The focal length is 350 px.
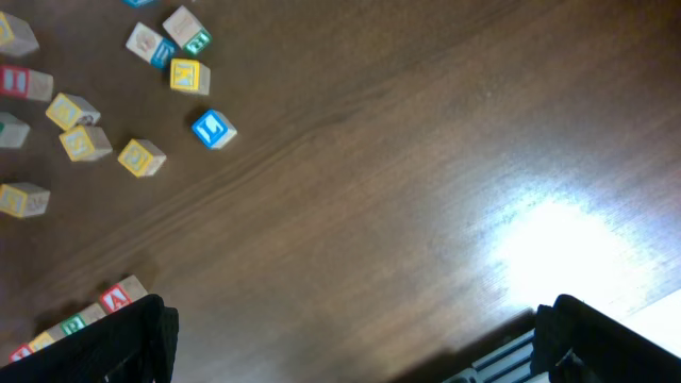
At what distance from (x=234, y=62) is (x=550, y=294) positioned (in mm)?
464

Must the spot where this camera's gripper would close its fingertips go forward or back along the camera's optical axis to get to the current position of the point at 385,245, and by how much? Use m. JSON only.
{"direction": "forward", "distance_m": 0.318}

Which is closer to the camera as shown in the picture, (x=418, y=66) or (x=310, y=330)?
(x=418, y=66)

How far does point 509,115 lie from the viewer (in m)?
0.39

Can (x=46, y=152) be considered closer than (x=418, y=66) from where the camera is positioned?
No

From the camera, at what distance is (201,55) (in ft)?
1.31

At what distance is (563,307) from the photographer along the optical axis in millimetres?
83

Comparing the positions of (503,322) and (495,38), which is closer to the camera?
(495,38)

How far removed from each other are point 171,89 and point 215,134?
9.0 centimetres

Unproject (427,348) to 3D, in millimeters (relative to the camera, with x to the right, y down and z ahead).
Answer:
(110, 194, 423)

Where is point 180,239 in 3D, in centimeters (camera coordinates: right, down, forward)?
(-19.2, 6.0, 42.0)

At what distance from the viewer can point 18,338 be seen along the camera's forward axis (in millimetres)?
437

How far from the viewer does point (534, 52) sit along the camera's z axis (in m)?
0.39

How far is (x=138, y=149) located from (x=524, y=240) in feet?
1.49

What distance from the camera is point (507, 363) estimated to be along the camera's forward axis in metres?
0.40

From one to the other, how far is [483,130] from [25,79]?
51.8 centimetres

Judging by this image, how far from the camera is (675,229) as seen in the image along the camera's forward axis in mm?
399

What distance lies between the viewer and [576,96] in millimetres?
389

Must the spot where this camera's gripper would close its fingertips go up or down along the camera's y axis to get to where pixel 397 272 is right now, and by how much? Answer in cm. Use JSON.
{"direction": "down", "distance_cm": 6.4}

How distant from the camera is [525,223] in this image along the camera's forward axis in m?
0.40

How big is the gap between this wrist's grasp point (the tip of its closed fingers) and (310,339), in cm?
36.7

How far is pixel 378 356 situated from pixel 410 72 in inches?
13.53

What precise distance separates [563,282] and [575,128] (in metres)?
0.18

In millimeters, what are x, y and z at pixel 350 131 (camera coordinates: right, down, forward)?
(15, -69, 402)

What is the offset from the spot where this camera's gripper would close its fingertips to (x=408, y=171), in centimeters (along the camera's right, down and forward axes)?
(8.2, -5.7, 30.9)
